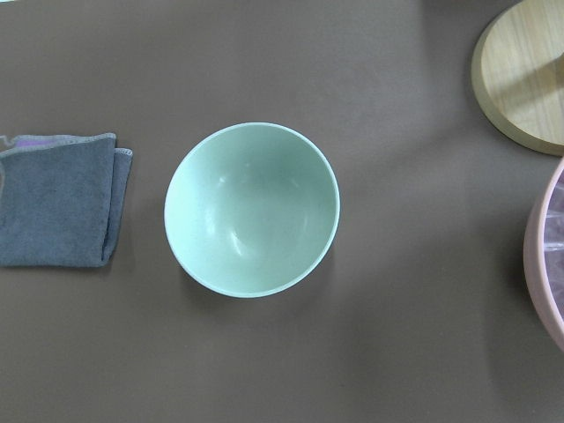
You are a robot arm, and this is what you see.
[request] Let me know the depth of point (85, 260). I need it in centimetres. Just the number.
[reply] 36.1
[request] the camera and the grey cloth at (57, 200) more than 16 centimeters apart? Return a boolean.
[reply] true
[request] What distance separates point (470, 324) from the camera? I need it in centimetres. Just the number.
[reply] 31.8
[request] 18 centimeters — is point (32, 264) closer than that to the camera? Return a boolean.
[reply] false
[request] Of the two, point (110, 96) and point (336, 309), which one is farther back?
[reply] point (110, 96)
